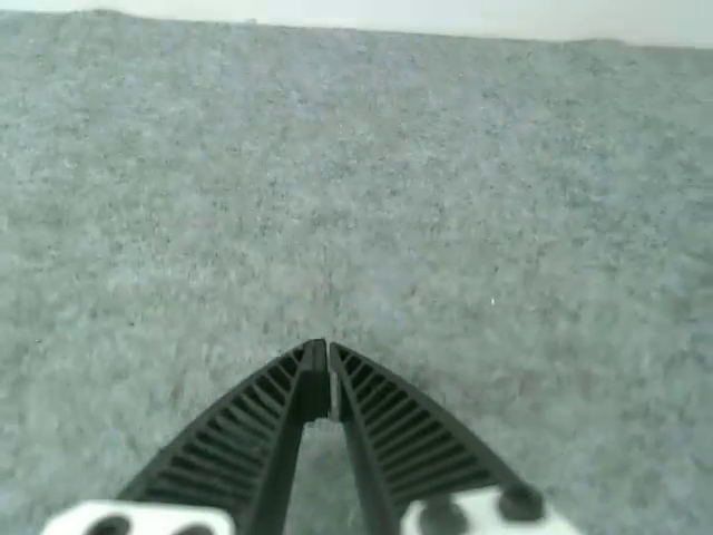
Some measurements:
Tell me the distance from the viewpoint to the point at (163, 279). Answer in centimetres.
23.5 centimetres
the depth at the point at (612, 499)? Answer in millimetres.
196 millimetres
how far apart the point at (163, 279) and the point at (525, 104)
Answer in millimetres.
286 millimetres
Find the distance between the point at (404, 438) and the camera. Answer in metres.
0.094 metres
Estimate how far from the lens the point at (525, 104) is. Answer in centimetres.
37.4 centimetres
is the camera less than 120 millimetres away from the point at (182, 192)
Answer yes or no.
no
